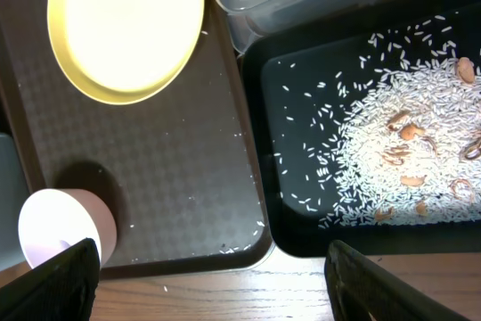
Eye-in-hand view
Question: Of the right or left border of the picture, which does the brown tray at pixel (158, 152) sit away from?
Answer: right

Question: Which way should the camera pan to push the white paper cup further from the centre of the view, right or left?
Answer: right

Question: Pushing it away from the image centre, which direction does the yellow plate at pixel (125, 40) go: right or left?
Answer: left

